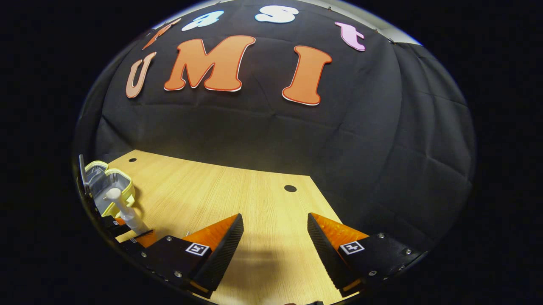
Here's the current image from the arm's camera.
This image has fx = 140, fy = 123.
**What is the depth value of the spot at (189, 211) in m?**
Approximately 0.327 metres

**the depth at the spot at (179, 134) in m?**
Approximately 0.527 metres

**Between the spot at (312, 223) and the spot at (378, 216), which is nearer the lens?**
The spot at (312, 223)

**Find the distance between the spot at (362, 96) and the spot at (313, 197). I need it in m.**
Approximately 0.580 metres

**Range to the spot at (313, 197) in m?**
Approximately 0.514 metres

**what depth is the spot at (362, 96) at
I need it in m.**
Approximately 0.488 metres

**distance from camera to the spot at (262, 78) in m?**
Approximately 0.435 metres

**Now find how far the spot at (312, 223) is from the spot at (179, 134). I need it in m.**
Approximately 0.654 metres

